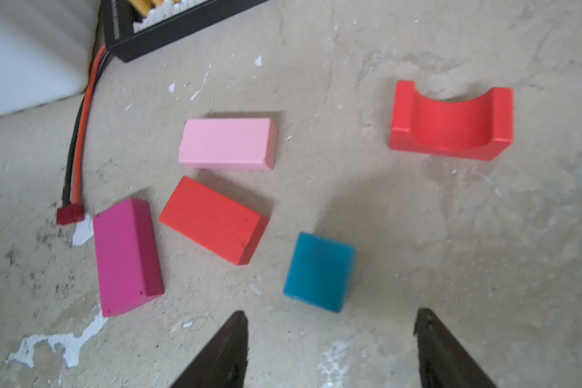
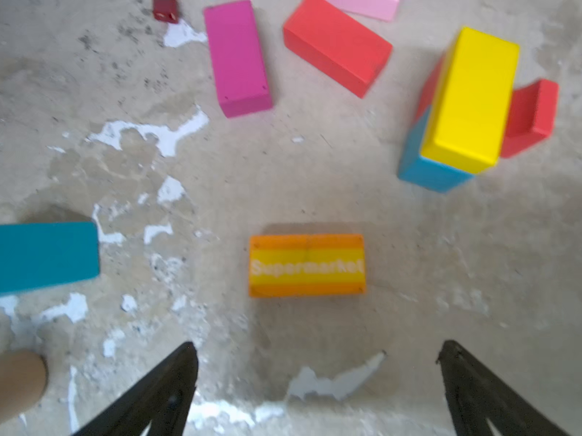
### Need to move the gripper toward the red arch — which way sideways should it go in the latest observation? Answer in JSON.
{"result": "right"}

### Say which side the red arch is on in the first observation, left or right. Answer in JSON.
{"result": "right"}

